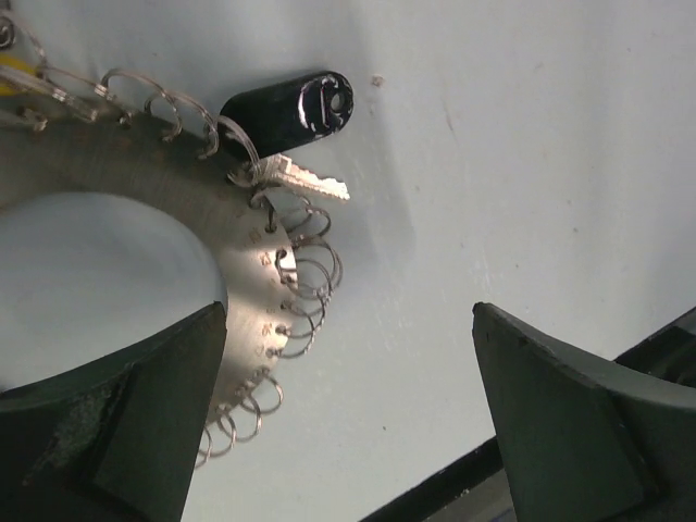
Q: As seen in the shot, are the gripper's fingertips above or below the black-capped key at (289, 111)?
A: The gripper's fingertips appear below the black-capped key at (289, 111) in the shot.
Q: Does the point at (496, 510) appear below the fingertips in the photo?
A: Yes.
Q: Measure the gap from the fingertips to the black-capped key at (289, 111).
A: It's 7.1cm.
